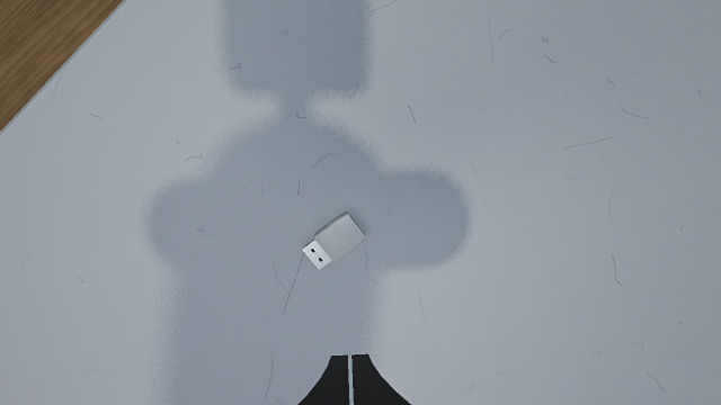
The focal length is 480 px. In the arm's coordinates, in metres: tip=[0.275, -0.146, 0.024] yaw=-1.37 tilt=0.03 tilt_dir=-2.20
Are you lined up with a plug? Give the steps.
Plug: at (334, 241)
Where the gripper would land: (341, 252)
Error right in the image ~ -0.003 m
Error up in the image ~ 0.007 m
Image right, in the arm's axes = (cos(yaw), sin(yaw)) = (cos(-1.37), sin(-1.37)) = (0.199, -0.980)
Image up, in the arm's axes = (-sin(yaw), cos(yaw)) = (0.980, 0.199)
Move = error right * image right + error up * image up = -0.003 * (0.199, -0.980) + 0.007 * (0.980, 0.199) = (0.006, 0.004) m
Goal = tip + move = (0.275, -0.146) + (0.006, 0.004) = (0.281, -0.142) m
Length of the move = sqrt(0.006**2 + 0.004**2) = 0.007 m
Lined up (within 0.02 m)? 0.007 < 0.02, so yes
